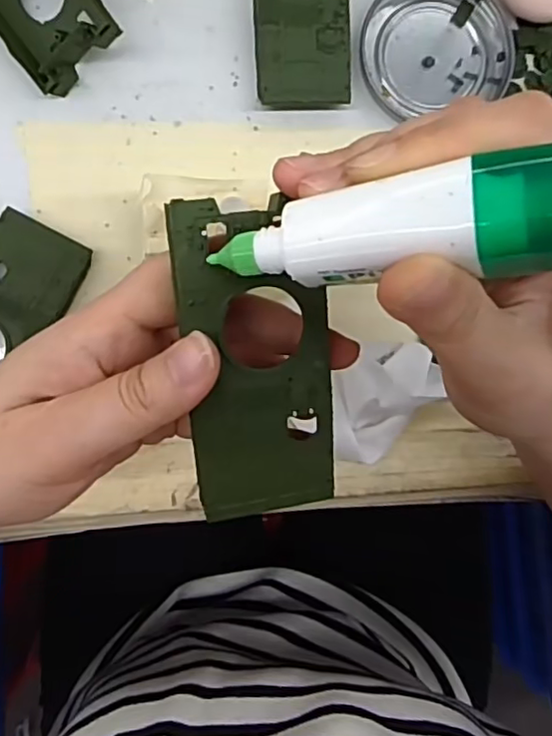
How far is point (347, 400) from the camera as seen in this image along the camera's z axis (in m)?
0.305

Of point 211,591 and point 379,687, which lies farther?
point 211,591

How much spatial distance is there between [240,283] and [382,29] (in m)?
0.210

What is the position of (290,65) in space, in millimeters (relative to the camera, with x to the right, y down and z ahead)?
(7, -149, 296)

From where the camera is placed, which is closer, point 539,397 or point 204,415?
point 539,397

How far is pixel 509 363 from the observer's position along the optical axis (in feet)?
0.539

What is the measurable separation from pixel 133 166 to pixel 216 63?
6.8 centimetres

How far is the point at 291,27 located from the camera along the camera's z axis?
0.958 feet

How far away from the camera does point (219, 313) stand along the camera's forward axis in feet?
0.601

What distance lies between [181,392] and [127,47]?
0.211 m

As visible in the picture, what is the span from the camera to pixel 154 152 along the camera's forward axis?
0.302 m

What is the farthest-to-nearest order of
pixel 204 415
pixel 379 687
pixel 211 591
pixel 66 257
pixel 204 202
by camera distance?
pixel 211 591 > pixel 379 687 > pixel 66 257 > pixel 204 415 > pixel 204 202

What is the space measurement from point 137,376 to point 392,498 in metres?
0.191

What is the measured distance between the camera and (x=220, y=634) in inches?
15.34

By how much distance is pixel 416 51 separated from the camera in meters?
0.318

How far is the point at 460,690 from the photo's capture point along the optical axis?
1.634ft

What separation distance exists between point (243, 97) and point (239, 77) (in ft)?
0.034

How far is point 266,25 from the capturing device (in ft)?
0.960

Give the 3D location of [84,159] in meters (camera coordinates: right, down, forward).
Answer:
(-0.095, -0.104, 0.296)

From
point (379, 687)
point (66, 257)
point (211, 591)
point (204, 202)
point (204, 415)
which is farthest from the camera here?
point (211, 591)

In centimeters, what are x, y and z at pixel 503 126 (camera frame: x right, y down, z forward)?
(5.1, -5.5, 13.9)

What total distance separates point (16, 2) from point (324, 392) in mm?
245

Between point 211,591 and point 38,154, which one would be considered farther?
point 211,591
